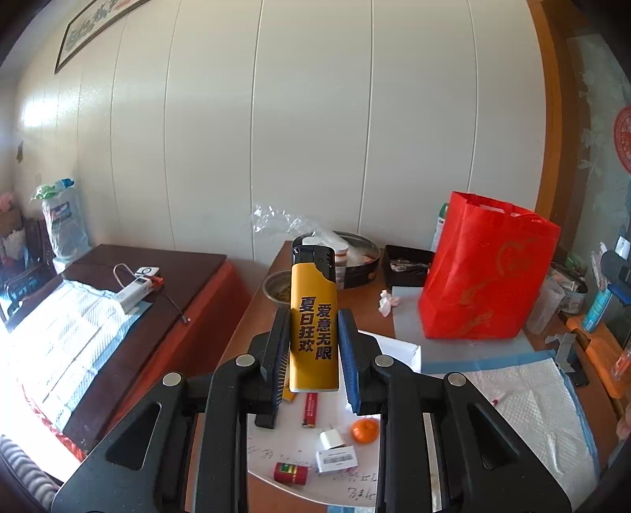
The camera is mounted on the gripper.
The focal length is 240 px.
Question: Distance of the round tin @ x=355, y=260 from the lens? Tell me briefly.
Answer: The depth of the round tin @ x=355, y=260 is 654 mm.

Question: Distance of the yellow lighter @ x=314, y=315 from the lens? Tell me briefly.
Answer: The depth of the yellow lighter @ x=314, y=315 is 117 mm.

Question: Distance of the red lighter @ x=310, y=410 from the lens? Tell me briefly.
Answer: The depth of the red lighter @ x=310, y=410 is 314 mm.

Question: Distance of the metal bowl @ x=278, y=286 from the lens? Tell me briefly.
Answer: The depth of the metal bowl @ x=278, y=286 is 609 mm.

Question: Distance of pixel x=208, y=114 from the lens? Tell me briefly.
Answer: The depth of pixel x=208, y=114 is 711 mm.

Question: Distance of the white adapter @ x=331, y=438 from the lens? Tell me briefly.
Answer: The depth of the white adapter @ x=331, y=438 is 261 mm.

